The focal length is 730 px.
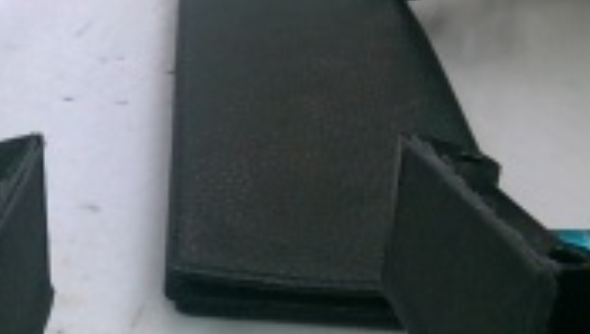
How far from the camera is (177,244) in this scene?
0.617ft

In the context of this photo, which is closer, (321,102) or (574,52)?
(321,102)

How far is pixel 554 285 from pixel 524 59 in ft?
0.88

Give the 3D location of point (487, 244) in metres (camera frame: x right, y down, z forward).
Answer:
(0.021, 0.009, 0.086)

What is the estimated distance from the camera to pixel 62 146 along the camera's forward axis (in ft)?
0.75

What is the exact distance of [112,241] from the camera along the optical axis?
204 mm

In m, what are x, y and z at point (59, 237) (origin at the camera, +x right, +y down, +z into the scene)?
(-0.067, 0.020, 0.200)

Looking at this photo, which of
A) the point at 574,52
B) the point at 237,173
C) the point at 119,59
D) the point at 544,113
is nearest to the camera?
the point at 237,173

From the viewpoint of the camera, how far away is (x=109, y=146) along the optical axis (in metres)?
0.23

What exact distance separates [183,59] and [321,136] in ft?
0.19

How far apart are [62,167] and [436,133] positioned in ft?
0.40

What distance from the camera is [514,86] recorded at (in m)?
0.31

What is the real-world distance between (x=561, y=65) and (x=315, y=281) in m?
0.19

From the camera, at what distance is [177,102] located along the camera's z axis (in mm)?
237

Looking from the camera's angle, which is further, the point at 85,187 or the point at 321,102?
the point at 321,102

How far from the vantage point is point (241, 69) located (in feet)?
0.84

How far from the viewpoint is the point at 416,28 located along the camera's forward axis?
0.991 feet

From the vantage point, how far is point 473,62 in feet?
1.05

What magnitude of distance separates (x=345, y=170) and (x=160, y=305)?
0.231 feet

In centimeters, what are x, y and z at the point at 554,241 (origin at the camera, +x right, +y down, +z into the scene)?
(2.6, 0.8, 8.2)

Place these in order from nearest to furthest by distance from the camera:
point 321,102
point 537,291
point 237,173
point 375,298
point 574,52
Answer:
1. point 537,291
2. point 375,298
3. point 237,173
4. point 321,102
5. point 574,52

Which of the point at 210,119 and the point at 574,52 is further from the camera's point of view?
the point at 574,52

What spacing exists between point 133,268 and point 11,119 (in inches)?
3.04
